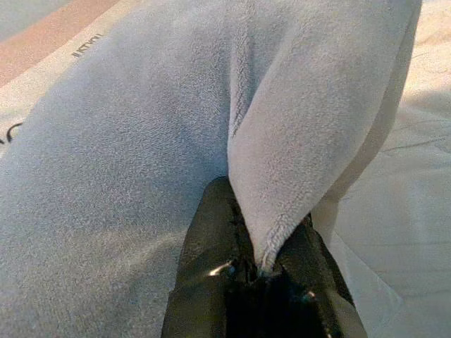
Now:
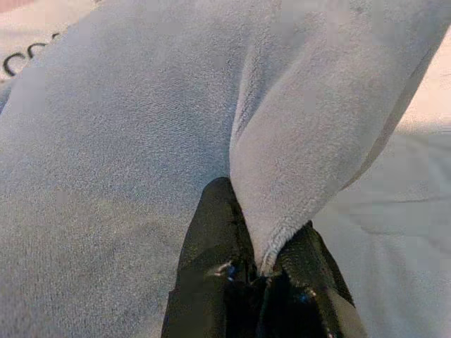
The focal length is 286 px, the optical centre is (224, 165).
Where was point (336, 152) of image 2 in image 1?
moved
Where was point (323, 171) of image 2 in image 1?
moved
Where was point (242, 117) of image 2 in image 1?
moved
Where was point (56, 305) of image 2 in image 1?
out of view
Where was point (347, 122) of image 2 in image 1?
moved
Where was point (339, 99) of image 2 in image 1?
moved
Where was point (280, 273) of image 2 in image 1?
on the gripper
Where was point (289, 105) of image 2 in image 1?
moved
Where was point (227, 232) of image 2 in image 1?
on the gripper
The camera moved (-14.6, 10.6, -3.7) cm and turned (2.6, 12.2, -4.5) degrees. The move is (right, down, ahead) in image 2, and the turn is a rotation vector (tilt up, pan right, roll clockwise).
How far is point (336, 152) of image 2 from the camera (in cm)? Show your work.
Same point in image 1: it moved, so can't triangulate
Estimated depth ≈ 6.6 cm
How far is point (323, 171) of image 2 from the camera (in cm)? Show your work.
Same point in image 1: it moved, so can't triangulate
Estimated depth ≈ 6.4 cm
